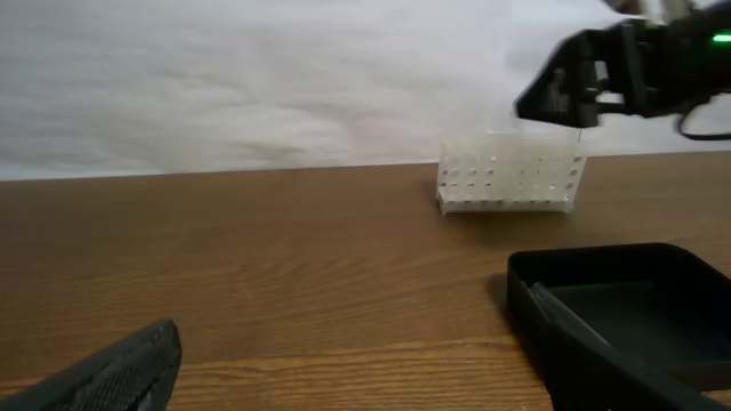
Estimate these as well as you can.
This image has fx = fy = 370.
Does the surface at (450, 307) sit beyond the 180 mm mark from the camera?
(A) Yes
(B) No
A
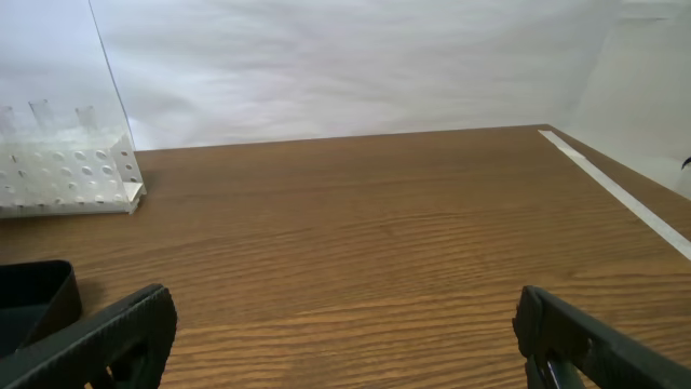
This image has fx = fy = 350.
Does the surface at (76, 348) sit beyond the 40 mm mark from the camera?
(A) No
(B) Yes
B
